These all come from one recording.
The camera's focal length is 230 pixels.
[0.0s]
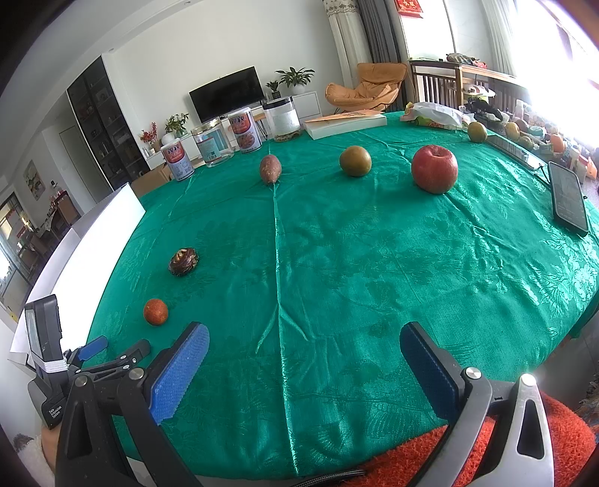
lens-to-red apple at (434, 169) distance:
243 millimetres
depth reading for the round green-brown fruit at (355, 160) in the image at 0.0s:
319 millimetres
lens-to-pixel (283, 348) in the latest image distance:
181 millimetres
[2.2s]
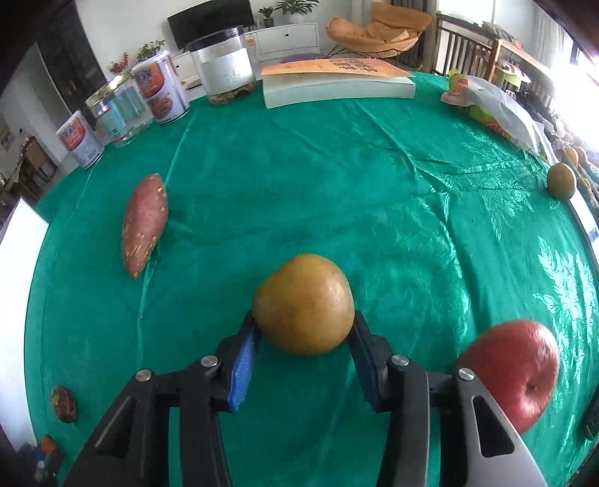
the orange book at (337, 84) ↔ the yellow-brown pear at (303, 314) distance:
277 millimetres
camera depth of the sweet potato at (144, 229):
146 millimetres
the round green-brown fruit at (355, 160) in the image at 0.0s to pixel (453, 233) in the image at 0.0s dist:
179 millimetres
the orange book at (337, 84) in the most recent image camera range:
226 millimetres
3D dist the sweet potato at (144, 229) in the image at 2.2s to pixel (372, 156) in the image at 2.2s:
202 millimetres
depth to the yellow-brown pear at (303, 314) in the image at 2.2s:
87 millimetres
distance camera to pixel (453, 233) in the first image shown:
218 millimetres
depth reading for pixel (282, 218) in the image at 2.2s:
166 millimetres
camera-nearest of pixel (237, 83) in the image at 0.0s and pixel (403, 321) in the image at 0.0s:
Pixel (403, 321) in the image at 0.0s
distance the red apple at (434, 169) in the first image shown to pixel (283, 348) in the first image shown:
268 millimetres
